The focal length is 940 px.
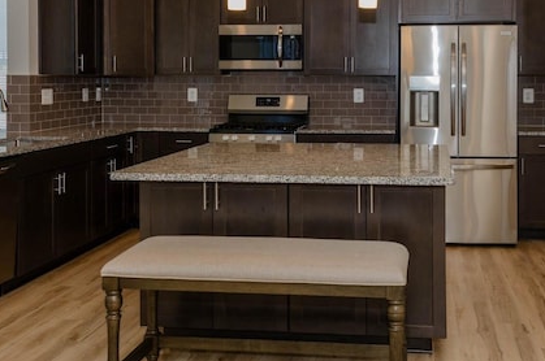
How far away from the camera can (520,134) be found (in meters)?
7.42

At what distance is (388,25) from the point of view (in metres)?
7.73

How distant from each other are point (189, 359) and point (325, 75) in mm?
4224

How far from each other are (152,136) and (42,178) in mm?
2153

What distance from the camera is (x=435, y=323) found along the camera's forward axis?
171 inches

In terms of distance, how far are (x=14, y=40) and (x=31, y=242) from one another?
179 cm

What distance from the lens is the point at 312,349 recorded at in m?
4.10

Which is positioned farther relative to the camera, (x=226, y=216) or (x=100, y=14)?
(x=100, y=14)

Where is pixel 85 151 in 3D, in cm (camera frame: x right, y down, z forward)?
(-134, -21, 662)

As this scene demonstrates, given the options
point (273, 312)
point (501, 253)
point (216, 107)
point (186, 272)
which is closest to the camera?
point (186, 272)

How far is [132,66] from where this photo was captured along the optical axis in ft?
25.2

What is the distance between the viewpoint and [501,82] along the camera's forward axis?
7192 millimetres

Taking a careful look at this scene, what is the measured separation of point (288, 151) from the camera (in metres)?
5.21

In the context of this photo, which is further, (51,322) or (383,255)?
(51,322)

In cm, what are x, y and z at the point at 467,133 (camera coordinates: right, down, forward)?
(149, -36, 726)

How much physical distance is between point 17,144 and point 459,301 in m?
2.89

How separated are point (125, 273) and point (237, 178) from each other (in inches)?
31.3

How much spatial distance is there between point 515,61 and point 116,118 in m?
3.53

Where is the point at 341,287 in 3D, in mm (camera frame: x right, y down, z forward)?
(247, 385, 3395)

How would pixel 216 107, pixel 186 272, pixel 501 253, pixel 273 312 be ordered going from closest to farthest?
pixel 186 272, pixel 273 312, pixel 501 253, pixel 216 107

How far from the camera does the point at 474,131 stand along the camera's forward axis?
23.8 feet

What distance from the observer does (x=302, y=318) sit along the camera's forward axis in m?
4.29

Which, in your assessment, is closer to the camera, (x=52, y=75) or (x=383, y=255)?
(x=383, y=255)
